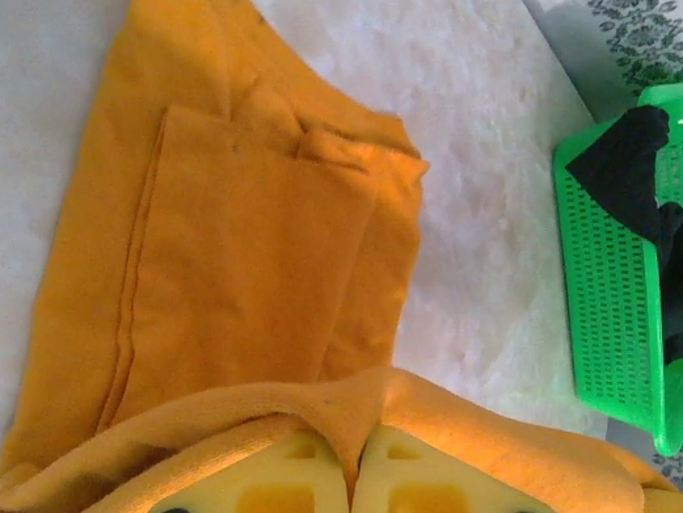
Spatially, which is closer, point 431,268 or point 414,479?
point 414,479

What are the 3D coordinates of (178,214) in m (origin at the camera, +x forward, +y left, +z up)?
(0.226, 0.071, 0.018)

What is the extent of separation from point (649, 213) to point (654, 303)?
0.275 ft

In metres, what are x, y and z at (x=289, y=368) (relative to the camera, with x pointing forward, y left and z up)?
(0.267, 0.027, -0.058)

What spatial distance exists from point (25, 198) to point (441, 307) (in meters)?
0.28

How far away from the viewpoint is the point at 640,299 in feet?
1.57

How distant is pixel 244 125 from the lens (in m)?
0.26

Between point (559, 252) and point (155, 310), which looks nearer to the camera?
point (155, 310)

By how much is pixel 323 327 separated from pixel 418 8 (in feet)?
0.81

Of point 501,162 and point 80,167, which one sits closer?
point 80,167

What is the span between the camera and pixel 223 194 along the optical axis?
243 mm

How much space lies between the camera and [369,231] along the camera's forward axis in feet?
1.02

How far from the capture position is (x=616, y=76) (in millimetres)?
601

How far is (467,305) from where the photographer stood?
41.9 cm

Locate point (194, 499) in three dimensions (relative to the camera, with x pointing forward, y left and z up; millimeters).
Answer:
(66, 19, -32)

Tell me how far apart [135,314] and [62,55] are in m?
0.11

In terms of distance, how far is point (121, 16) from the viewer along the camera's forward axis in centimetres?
22.3

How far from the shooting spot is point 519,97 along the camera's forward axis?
0.48 metres

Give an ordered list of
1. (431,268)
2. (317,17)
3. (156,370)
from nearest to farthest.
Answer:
(156,370)
(317,17)
(431,268)

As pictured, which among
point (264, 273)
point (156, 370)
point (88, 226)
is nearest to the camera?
point (88, 226)

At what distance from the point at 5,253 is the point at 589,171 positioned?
0.44 m

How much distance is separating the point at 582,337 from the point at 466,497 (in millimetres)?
537

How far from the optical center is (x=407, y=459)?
3.07 inches
